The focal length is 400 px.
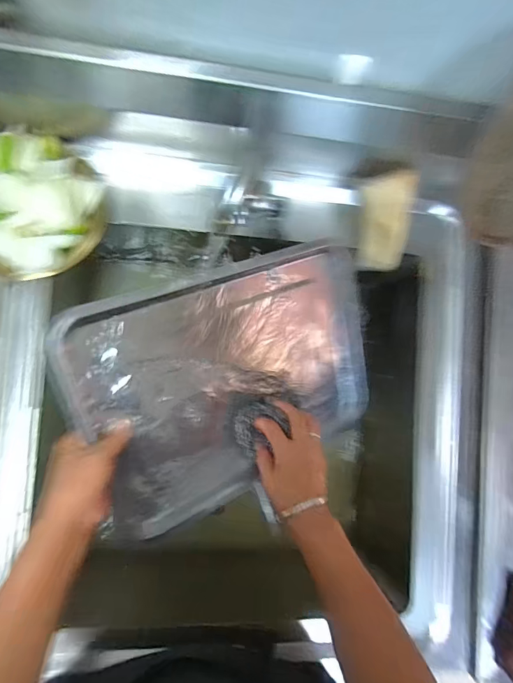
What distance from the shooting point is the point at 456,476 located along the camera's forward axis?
55.1 centimetres

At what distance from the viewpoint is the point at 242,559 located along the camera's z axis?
0.749 metres

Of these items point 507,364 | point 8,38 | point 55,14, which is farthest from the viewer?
point 507,364

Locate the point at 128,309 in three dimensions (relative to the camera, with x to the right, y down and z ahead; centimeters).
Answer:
(-13.3, -3.4, 41.5)

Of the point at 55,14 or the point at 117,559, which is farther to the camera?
the point at 117,559

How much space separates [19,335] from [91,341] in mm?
141

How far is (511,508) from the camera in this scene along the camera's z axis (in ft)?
1.794

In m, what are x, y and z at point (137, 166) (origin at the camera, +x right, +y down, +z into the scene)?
(-0.211, -0.309, 0.706)

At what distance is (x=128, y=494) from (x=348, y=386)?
0.344 m

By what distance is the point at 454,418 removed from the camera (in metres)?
0.557

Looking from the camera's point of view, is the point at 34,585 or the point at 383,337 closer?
the point at 34,585

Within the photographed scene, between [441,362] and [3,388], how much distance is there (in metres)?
0.574

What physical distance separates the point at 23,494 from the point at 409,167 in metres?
0.618

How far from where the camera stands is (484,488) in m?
0.543

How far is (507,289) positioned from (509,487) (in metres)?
0.281

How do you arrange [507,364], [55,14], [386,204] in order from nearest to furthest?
[55,14]
[386,204]
[507,364]

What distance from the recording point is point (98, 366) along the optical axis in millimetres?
418

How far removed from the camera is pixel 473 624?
1.767ft

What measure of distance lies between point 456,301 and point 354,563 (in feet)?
1.216

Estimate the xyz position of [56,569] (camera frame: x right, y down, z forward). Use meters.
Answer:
(-0.181, 0.207, 0.362)

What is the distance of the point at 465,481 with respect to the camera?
549 mm

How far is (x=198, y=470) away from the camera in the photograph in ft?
1.650

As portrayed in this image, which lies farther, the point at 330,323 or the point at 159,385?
the point at 330,323
